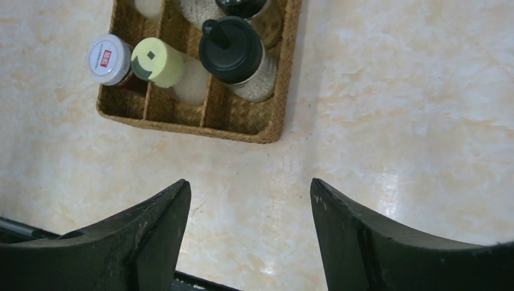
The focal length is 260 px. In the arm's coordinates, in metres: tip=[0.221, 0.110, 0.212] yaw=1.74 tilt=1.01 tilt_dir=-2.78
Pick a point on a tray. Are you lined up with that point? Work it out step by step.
Tray: pixel (229, 118)
Spot straight below the gripper: (296, 180)
Offset right in the image ≈ -0.093 m
Offset up in the image ≈ 0.086 m
Image right, in the arm's axes = (cos(yaw), sin(yaw)) = (cos(1.74), sin(1.74)) = (-0.168, 0.986)
Image up, in the arm's axes = (-sin(yaw), cos(yaw)) = (-0.986, -0.168)
Move = offset right × image right + offset up × image up = -0.093 × (-0.168, 0.986) + 0.086 × (-0.986, -0.168) = (-0.069, -0.106) m
New position = tip + move = (0.221, 0.110) + (-0.069, -0.106) = (0.152, 0.004) m
Distance to move = √((-0.069)² + (-0.106)²) = 0.126 m
Lined up (within 0.02 m)? 0.126 ≥ 0.02, so no
